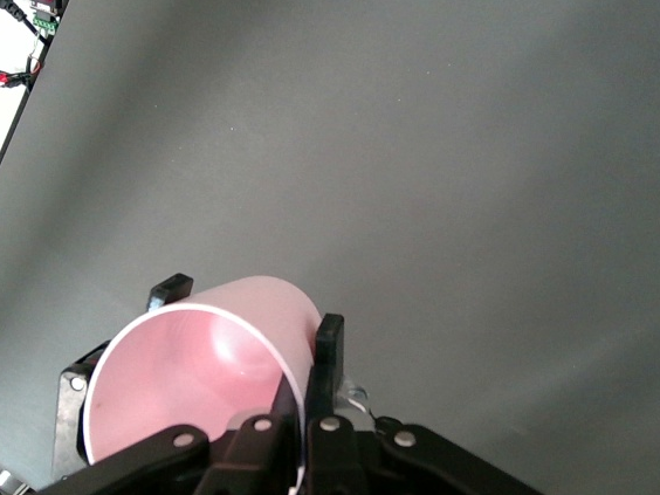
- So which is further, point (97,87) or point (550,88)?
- Point (97,87)
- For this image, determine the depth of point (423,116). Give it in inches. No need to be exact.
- 20 inches
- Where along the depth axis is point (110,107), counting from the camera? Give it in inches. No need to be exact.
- 23 inches
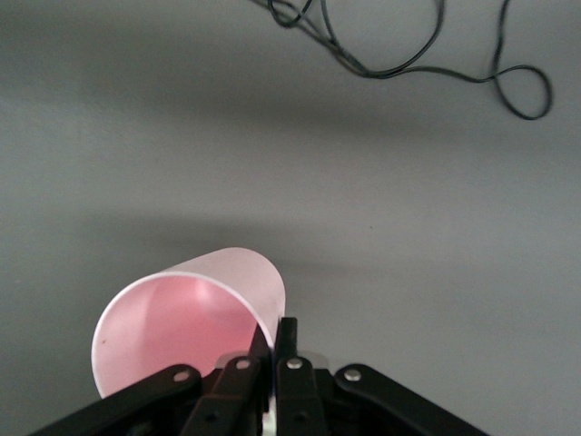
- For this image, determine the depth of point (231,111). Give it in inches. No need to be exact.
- 15 inches
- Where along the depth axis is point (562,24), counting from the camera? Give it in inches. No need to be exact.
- 15 inches
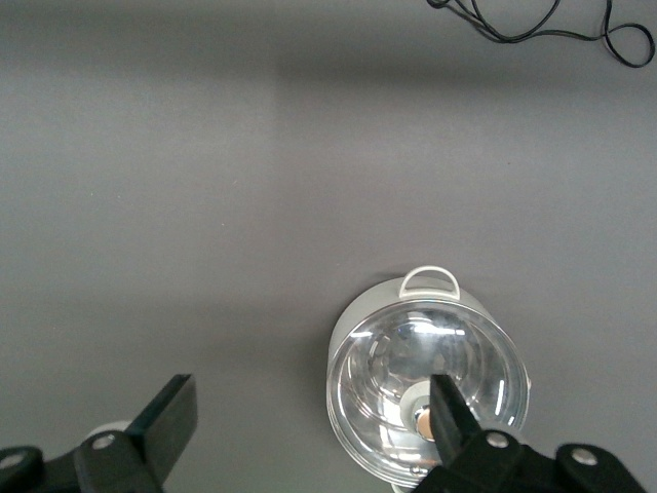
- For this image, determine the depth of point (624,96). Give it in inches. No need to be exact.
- 21 inches
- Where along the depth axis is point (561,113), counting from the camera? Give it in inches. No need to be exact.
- 22 inches
